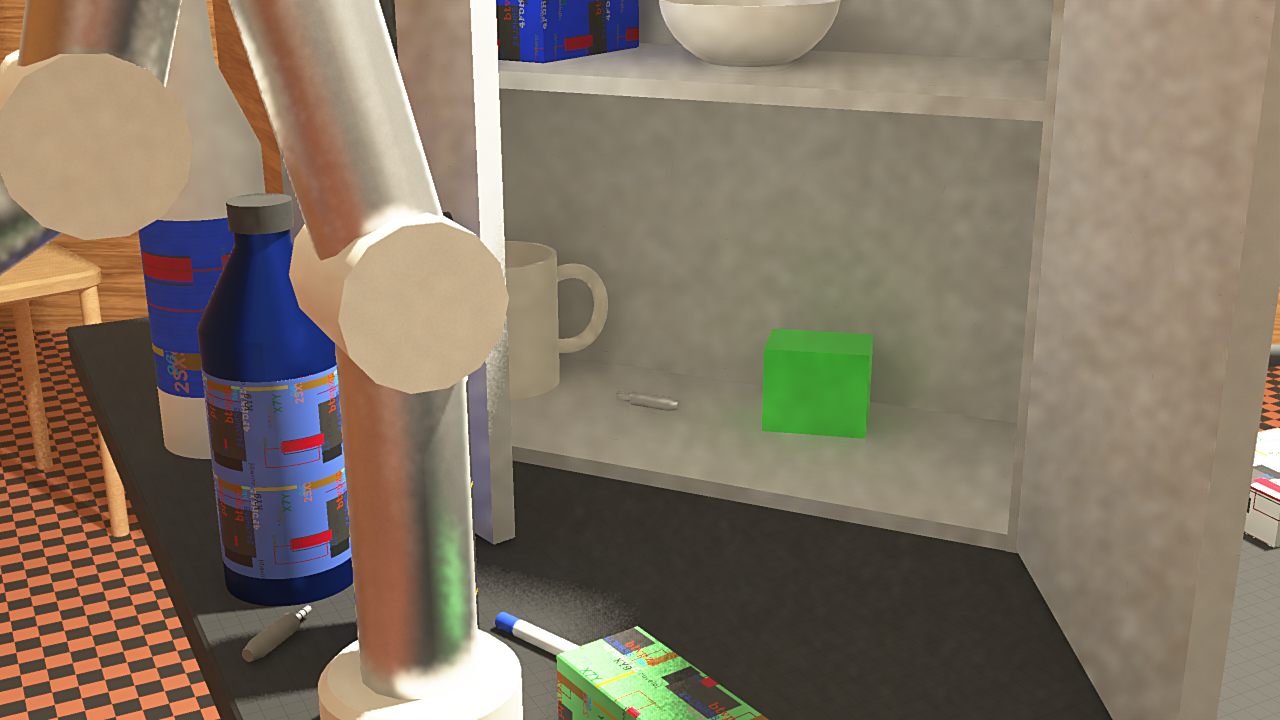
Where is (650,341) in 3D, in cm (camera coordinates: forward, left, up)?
(98.6, -0.7, 1.3)

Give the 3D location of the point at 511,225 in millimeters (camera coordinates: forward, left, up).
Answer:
(1006, 92, 97)

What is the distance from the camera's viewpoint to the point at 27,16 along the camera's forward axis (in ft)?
1.511

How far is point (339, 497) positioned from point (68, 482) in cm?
209.4

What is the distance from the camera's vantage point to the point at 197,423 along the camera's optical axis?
0.858m

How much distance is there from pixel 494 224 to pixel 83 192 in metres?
0.256

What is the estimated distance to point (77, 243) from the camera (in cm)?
338.8

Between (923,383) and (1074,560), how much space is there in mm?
283

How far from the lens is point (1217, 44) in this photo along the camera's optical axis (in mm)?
476

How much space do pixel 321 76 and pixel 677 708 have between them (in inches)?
10.21

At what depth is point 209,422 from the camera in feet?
2.209

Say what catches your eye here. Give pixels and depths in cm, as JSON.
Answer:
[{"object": "block", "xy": [817, 383], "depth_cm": 86.1}, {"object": "bottle", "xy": [273, 420], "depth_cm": 65.6}]

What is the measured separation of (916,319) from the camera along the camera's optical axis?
89.8 centimetres

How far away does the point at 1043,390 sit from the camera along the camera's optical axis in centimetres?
68.4

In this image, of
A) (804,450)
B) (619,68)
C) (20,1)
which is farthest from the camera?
(20,1)

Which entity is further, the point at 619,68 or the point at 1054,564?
the point at 619,68

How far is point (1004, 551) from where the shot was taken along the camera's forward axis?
29.12 inches

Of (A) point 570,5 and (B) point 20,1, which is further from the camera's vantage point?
(B) point 20,1
